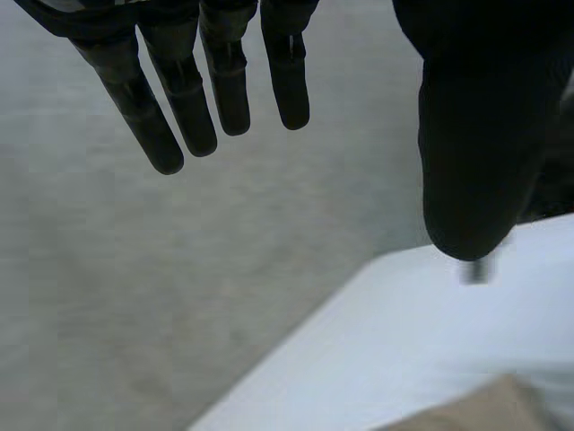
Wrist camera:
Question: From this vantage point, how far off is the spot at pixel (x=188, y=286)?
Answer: about 68 cm

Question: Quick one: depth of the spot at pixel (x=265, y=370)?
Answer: about 63 cm

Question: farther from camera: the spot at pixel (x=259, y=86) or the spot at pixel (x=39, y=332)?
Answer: the spot at pixel (x=259, y=86)

